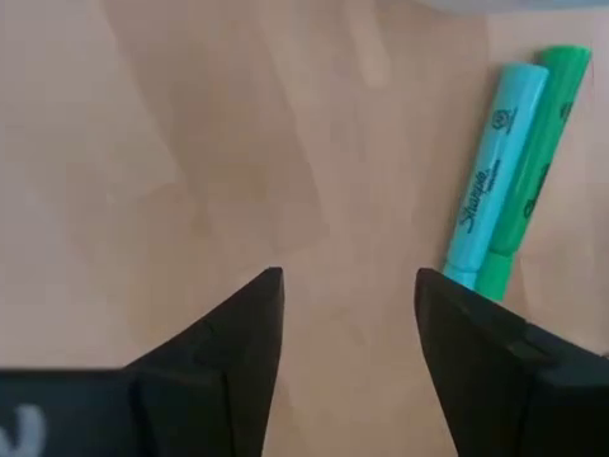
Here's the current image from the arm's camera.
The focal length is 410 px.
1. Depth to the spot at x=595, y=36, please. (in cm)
about 19.2 cm
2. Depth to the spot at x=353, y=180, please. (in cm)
about 18.1 cm
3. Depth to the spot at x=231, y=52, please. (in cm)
about 15.3 cm
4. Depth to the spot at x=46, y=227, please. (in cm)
about 15.3 cm
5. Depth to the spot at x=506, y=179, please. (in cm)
about 18.4 cm
